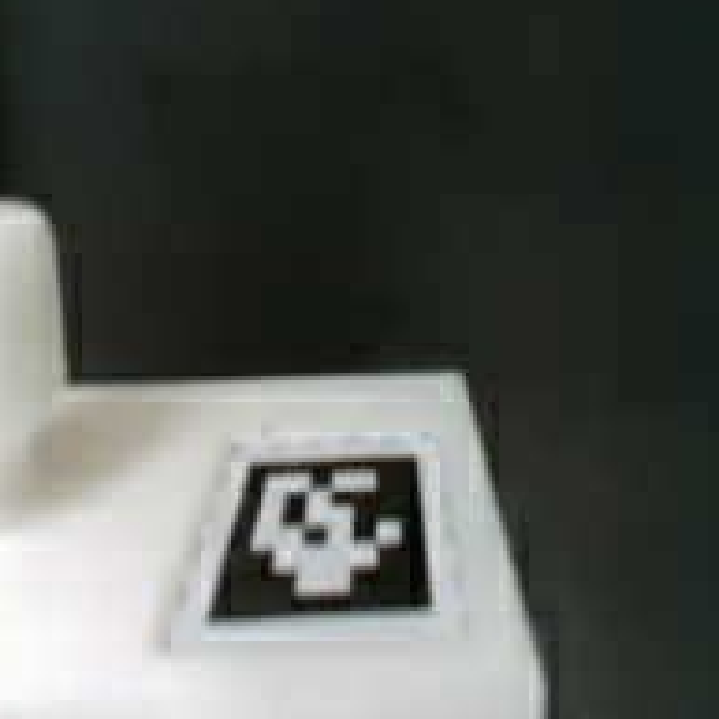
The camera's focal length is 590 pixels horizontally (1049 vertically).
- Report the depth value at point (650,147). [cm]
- 13.2 centimetres.
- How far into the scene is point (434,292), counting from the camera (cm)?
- 13.9 centimetres.
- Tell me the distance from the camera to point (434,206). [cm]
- 13.6 centimetres.
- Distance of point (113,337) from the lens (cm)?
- 14.2 centimetres.
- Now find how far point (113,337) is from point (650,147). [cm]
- 12.8 centimetres.
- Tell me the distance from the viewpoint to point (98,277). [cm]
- 14.0 centimetres.
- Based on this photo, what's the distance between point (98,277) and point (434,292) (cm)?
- 7.8 centimetres.
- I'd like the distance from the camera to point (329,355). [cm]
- 14.2 centimetres.
